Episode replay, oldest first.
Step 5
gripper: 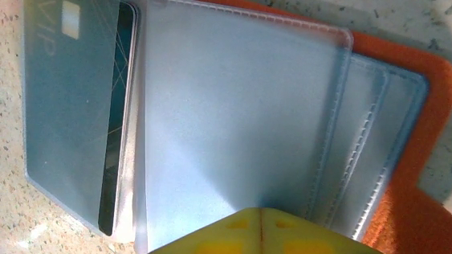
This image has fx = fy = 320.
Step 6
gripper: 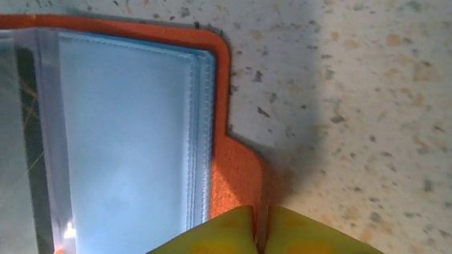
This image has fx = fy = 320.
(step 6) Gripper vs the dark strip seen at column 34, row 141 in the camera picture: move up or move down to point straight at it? up
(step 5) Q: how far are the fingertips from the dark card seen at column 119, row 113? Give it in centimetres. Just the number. 5.8
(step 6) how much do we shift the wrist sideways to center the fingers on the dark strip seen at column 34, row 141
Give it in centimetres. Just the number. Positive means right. -8.3
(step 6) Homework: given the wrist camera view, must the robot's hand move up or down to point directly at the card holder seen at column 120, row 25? up
